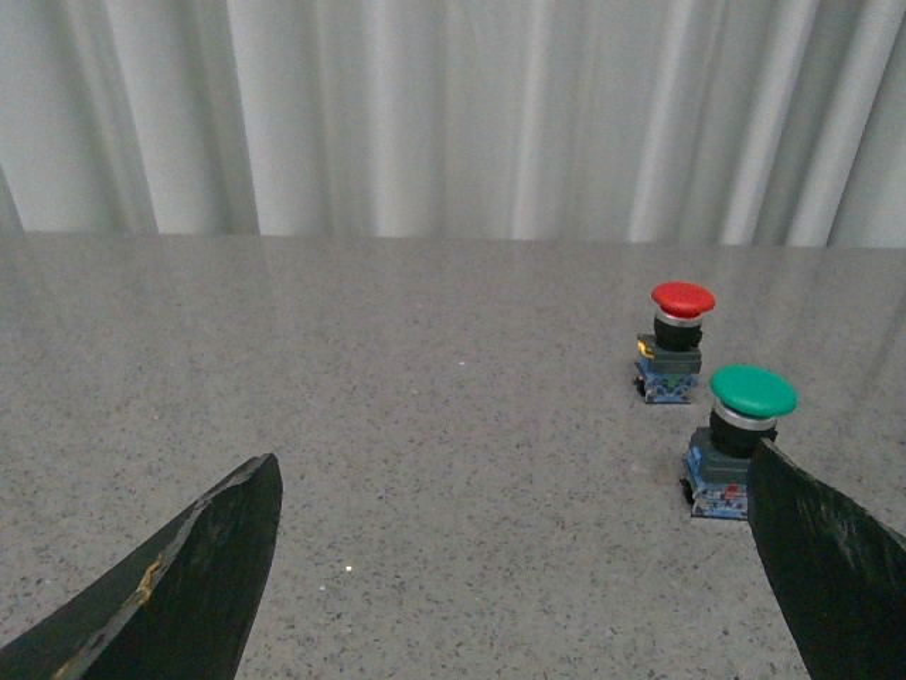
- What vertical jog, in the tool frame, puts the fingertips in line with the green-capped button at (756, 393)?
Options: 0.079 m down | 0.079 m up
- 0.079 m down
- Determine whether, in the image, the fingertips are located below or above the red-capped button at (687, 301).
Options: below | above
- below
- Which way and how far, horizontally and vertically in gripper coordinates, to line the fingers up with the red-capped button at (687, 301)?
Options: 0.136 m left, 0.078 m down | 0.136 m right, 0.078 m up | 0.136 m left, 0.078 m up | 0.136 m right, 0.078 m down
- 0.136 m right, 0.078 m down
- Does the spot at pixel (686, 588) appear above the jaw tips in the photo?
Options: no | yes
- no
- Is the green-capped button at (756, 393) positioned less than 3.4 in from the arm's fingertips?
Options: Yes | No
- No
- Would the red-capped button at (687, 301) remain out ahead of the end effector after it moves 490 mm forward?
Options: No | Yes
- No
